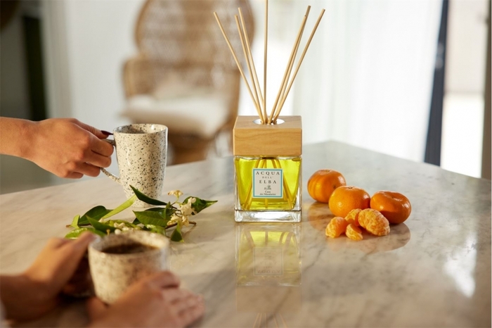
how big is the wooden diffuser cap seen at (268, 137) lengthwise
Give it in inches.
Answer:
3.6 in
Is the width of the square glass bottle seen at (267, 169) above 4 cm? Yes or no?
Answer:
Yes
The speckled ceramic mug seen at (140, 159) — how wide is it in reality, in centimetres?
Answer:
9.4 cm
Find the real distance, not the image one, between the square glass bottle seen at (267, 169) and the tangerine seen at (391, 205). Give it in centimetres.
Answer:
17.7 cm
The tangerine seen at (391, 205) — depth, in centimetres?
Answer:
116.5 cm
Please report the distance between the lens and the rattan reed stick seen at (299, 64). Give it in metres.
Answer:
1.172 m
